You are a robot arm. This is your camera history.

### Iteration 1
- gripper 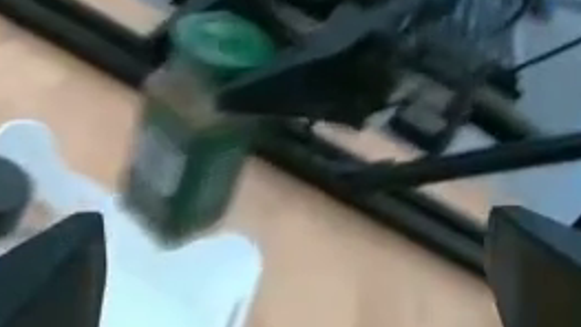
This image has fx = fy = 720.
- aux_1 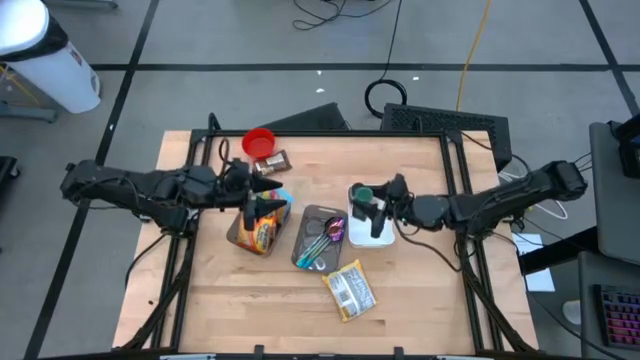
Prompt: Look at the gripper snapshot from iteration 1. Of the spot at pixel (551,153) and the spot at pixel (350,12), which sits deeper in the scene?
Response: spot at pixel (551,153)

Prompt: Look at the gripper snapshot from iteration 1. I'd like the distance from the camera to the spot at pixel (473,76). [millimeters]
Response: 333


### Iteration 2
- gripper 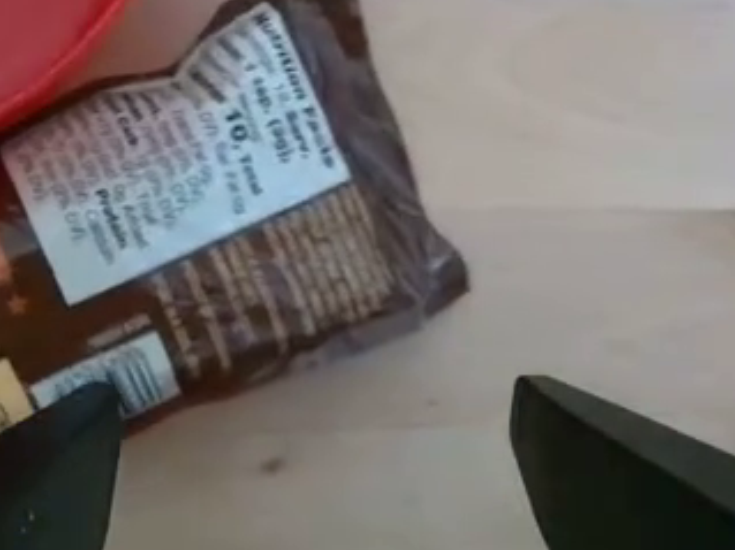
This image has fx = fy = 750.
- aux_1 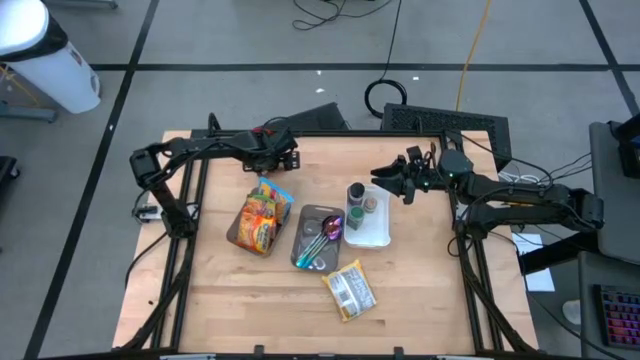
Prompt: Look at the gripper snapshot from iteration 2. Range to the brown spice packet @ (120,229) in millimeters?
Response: 121

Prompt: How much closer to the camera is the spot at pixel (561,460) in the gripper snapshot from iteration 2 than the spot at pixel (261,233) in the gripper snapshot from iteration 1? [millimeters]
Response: 545

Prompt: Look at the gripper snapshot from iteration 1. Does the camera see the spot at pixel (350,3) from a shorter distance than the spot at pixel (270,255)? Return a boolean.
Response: True

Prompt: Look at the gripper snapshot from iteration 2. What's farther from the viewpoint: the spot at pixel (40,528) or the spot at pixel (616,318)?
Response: spot at pixel (616,318)

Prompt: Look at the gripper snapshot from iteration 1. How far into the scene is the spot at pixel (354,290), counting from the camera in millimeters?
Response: 647

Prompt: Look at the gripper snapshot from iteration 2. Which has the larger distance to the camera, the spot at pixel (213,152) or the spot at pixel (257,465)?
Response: spot at pixel (257,465)

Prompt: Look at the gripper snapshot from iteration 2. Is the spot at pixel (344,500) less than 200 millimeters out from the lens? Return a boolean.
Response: True

